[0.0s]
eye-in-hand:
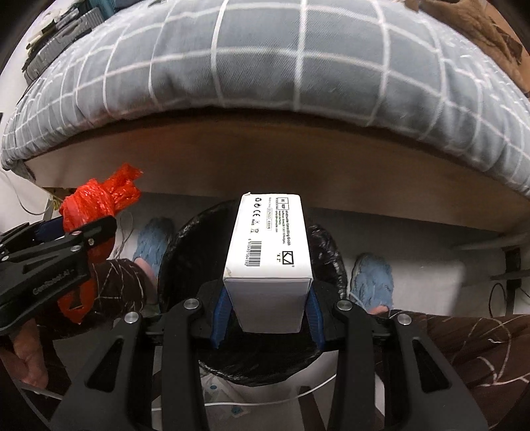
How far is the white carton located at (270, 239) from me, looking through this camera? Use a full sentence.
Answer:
The white carton located at (270, 239) appears at a camera distance of 103 mm.
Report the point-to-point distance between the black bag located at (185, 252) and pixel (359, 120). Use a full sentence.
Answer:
The black bag located at (185, 252) and pixel (359, 120) are 307 mm apart.
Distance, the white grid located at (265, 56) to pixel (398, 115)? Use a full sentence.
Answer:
From the white grid located at (265, 56) to pixel (398, 115) it is 89 mm.
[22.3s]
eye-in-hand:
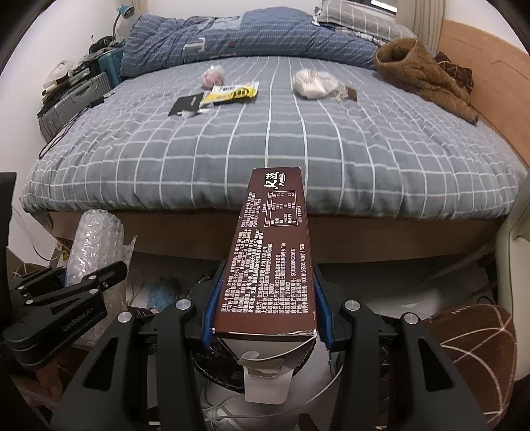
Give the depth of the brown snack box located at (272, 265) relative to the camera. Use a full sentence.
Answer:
The camera sees the brown snack box located at (272, 265) at a depth of 97 mm.
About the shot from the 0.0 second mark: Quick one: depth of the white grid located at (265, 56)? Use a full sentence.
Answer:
The white grid located at (265, 56) lies at roughly 87 mm from the camera.
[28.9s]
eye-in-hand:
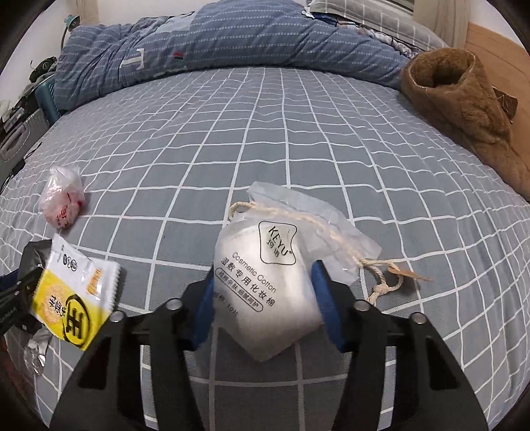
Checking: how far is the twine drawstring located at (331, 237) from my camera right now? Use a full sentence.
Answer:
In this image, the depth of the twine drawstring located at (331, 237) is roughly 125 mm.
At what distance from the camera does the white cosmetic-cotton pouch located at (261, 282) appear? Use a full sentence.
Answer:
The camera sees the white cosmetic-cotton pouch located at (261, 282) at a depth of 94 mm.
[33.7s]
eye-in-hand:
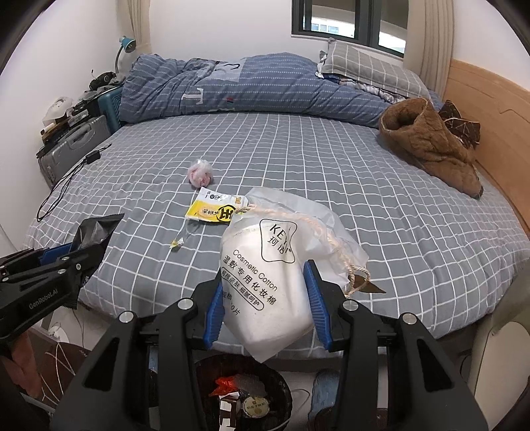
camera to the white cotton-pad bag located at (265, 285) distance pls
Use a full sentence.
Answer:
The camera is separated from the white cotton-pad bag located at (265, 285) by 97 mm.
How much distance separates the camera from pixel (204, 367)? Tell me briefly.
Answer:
The z-distance from the camera to pixel (204, 367) is 406 mm.
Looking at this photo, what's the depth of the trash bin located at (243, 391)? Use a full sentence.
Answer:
Along the camera's viewing axis, the trash bin located at (243, 391) is 456 mm out.
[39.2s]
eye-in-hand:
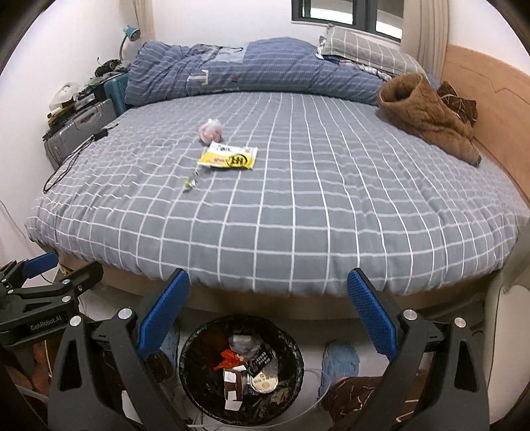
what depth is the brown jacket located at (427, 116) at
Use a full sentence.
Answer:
The brown jacket located at (427, 116) has a depth from the camera of 503 mm.
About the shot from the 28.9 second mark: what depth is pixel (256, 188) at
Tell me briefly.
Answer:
The camera is separated from pixel (256, 188) by 164 mm.
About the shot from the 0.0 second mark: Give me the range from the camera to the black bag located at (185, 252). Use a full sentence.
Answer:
By my estimate, the black bag located at (185, 252) is 314 mm from the camera.
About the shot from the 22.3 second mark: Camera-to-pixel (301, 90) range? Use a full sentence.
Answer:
By my estimate, pixel (301, 90) is 355 mm from the camera.
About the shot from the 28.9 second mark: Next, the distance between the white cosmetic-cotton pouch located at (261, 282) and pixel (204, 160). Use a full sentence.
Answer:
The white cosmetic-cotton pouch located at (261, 282) and pixel (204, 160) sit about 154 mm from each other.
